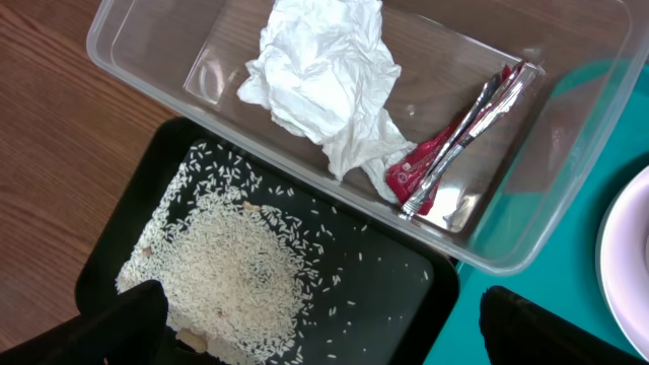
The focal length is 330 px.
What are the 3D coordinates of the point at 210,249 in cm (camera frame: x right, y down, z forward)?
(-10.5, 6.0, 30.0)

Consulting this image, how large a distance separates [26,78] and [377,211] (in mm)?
397

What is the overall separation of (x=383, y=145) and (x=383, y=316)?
14.4 cm

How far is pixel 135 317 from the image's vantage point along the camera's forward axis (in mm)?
80

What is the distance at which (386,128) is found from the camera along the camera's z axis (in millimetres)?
263

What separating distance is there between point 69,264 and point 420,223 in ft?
1.103

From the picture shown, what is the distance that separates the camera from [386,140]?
0.260 metres

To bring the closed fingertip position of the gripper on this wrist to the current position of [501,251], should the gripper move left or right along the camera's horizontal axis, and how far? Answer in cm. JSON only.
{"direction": "right", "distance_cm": 10.6}

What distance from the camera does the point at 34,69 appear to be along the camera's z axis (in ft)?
1.126

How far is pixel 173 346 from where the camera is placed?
293mm

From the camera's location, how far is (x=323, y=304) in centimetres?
28.4

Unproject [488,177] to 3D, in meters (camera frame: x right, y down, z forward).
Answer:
(0.136, -0.005, 0.274)

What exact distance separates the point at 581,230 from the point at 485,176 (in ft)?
0.277

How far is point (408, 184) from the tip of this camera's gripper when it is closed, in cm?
18.1

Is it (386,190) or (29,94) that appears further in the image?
(29,94)

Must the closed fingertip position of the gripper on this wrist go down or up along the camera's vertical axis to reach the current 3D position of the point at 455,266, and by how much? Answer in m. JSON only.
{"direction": "down", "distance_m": 0.033}

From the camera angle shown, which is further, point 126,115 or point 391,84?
point 126,115

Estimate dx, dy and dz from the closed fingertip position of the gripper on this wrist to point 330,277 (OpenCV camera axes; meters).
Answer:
(0.005, 0.047, 0.190)

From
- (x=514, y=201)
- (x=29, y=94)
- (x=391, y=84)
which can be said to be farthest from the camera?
(x=29, y=94)

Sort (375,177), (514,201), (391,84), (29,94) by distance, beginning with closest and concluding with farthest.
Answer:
(514,201)
(391,84)
(375,177)
(29,94)

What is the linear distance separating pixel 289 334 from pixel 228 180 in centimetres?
14.6

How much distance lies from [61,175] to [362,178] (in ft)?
0.988

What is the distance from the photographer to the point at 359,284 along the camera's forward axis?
28.2 centimetres

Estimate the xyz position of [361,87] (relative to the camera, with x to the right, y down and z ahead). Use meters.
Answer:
(0.028, -0.074, 0.254)

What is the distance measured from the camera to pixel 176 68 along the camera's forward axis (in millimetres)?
304

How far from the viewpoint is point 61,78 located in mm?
338

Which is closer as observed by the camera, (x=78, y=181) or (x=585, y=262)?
(x=585, y=262)
